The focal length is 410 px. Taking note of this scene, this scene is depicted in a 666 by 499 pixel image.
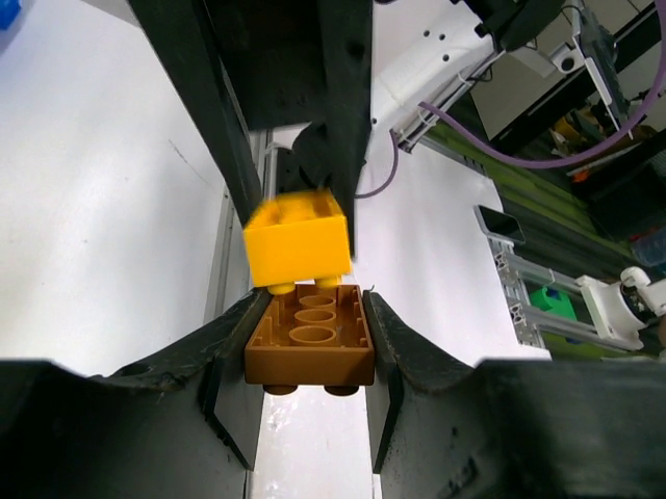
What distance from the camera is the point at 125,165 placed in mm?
499

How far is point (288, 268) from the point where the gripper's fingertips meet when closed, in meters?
0.024

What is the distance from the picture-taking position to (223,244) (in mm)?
522

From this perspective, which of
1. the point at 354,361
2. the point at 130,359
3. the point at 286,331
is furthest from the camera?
the point at 130,359

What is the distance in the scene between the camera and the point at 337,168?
16.1cm

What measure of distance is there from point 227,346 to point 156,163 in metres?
0.499

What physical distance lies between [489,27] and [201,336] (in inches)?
17.86

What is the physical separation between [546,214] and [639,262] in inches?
56.46

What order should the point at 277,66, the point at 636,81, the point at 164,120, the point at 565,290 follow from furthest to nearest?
the point at 636,81, the point at 565,290, the point at 164,120, the point at 277,66

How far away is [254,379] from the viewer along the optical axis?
101mm

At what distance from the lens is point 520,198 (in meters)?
3.324

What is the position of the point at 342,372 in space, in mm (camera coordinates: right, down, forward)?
(2, 29, 100)

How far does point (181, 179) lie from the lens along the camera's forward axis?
53.4 centimetres

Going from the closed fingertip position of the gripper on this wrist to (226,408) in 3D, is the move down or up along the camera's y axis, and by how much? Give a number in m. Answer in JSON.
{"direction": "down", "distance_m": 0.017}

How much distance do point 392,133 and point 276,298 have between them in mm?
774

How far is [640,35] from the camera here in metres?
2.709

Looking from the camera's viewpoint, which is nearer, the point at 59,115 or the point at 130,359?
the point at 130,359

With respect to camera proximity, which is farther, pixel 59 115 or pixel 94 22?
pixel 94 22

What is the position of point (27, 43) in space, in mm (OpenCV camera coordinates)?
(-386, -266, 512)

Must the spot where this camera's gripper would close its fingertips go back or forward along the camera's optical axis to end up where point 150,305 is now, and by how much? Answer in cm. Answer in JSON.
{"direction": "forward", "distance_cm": 28.4}

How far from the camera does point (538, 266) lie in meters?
0.904

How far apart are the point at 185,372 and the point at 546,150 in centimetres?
481.6

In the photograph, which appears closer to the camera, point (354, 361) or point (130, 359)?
point (354, 361)

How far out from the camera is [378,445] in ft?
0.332

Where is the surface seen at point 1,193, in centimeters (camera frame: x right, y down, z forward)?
(-33.5, -6.0, 40.9)

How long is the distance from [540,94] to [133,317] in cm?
357.1

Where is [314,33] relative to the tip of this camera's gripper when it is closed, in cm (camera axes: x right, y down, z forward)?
(-0.1, -10.4, 1.2)
